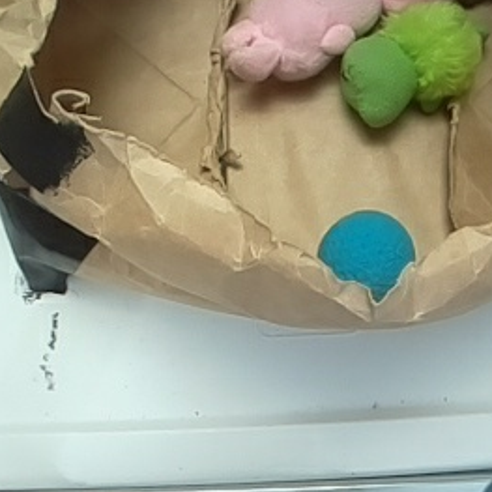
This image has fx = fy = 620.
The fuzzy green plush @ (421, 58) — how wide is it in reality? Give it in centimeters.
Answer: 4.4 centimeters
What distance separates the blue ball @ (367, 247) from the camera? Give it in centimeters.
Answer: 25.0 centimeters
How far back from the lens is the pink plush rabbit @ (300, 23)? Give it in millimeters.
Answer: 265 millimeters
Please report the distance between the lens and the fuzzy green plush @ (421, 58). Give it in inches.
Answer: 10.3 inches
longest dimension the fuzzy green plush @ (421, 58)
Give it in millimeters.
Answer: 64 millimeters
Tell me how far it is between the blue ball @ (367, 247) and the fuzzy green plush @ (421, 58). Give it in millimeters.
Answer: 87 millimeters
